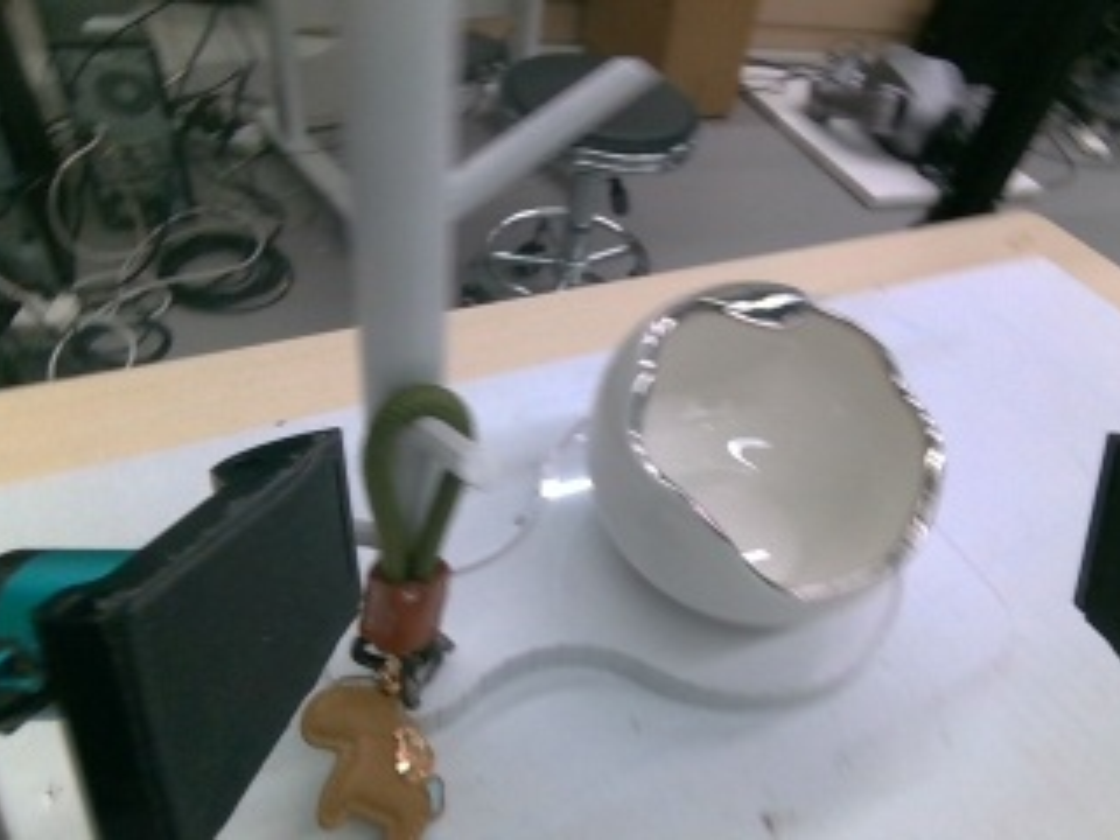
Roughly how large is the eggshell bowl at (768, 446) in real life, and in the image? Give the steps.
Actual span: about 11.9 cm
Edge pixels: (664, 314), (847, 595)
Span in pixels = sqrt((847 - 664)^2 + (595 - 314)^2) = 335 px
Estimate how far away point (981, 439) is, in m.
0.44
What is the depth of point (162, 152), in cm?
135.5
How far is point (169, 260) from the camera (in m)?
1.40
